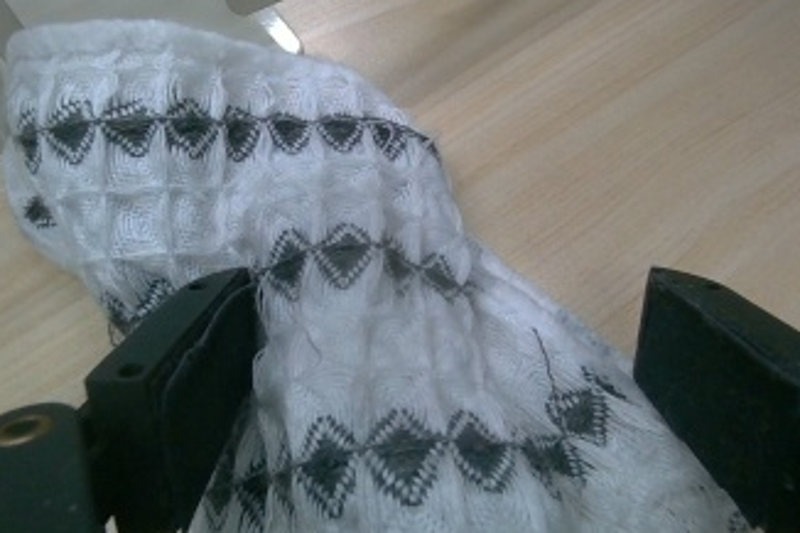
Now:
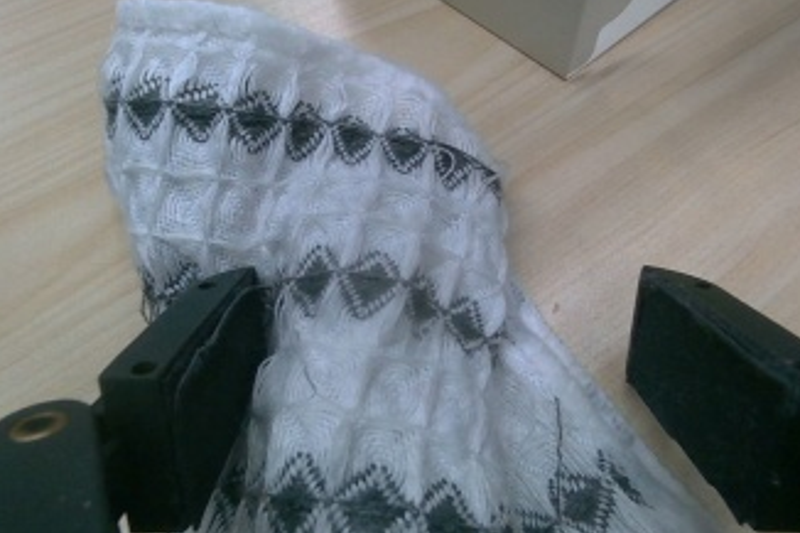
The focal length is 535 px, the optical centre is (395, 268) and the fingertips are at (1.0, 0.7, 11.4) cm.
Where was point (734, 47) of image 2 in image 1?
[681, 46]
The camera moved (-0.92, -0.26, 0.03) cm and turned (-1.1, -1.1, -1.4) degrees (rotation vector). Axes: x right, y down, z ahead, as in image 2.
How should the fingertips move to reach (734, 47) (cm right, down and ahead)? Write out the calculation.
In image 1: (681, 46)
Lens distortion: small
Corrected for the turn = (681, 46) rotated by (1.1, 1.1, 1.4) degrees = (702, 39)
Disparity in x = 702 − 734 = -32 px
Pixels from centre = 702 − 395 = 307 px
Depth = (focal length × move right − pixels from centre × move ahead) / disparity = (535 × (-0.92) − 307 × 0.03) / (-32) = (-492.2 − 9.21) / (-32) = -501.41 / (-32) = 15.7 cm
Right of the camera ≈ 10.1 cm
Down from the camera ≈ -6.5 cm
From the fingertips = (right, down, depth) − fingertips = (10.1, -6.5, 15.7) − (1.0, 0.7, 11.4) = (9.1, -7.2, 4.3) cm
Between the fingers? no
